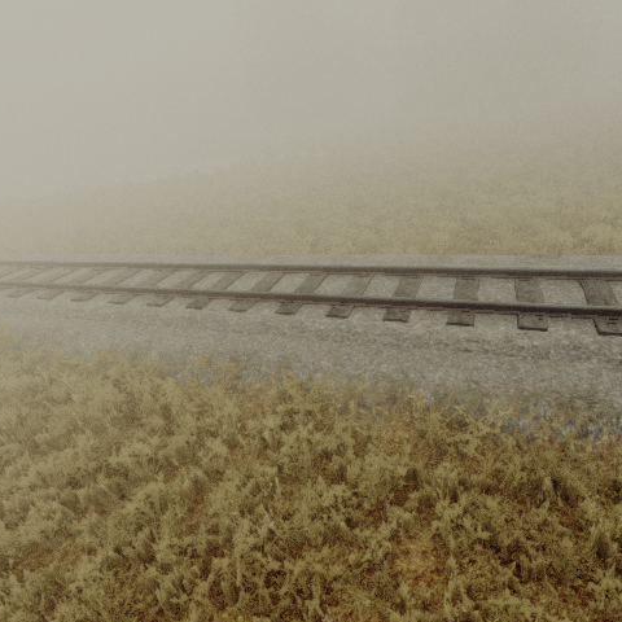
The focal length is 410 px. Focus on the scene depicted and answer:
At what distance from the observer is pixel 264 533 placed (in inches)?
164

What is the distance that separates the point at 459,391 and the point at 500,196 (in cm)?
1233

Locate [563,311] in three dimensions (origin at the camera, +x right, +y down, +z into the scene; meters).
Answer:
(4.04, 0.02, 6.64)

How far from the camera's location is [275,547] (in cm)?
422

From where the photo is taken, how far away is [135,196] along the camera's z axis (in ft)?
82.2

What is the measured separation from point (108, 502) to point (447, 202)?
560 inches

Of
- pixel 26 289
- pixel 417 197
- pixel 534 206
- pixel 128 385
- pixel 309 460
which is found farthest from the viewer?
pixel 417 197

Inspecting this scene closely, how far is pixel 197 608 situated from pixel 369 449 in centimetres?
266

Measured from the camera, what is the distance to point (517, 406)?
5.40m

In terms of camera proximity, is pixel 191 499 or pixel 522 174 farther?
pixel 522 174

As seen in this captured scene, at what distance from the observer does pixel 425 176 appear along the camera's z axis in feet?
64.8

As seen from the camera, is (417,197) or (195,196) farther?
(195,196)

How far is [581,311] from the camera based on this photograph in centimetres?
654

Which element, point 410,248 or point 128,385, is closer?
point 128,385

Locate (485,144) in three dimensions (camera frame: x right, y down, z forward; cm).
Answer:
(1056, -1001, 2558)

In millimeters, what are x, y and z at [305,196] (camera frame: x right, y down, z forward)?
(-268, -5415, 20040)

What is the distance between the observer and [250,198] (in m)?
20.5

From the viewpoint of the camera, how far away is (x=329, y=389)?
6.37 meters

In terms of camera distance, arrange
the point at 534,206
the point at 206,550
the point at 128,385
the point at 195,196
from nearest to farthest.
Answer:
the point at 206,550
the point at 128,385
the point at 534,206
the point at 195,196
